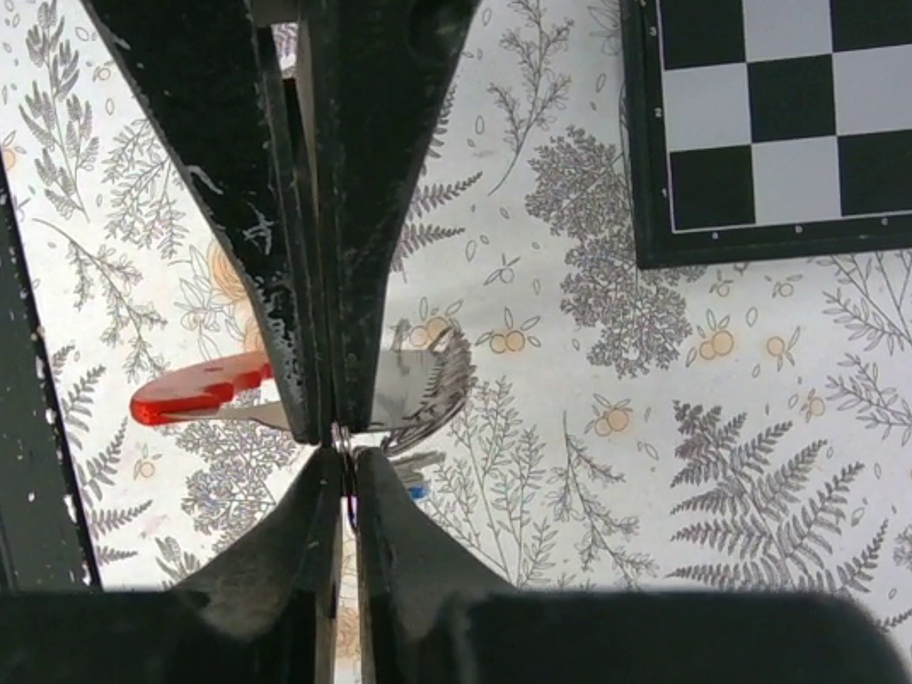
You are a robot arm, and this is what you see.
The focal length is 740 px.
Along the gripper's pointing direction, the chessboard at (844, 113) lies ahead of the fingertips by 8.1 in.
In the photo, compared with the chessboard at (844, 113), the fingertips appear lower.
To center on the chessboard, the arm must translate right.
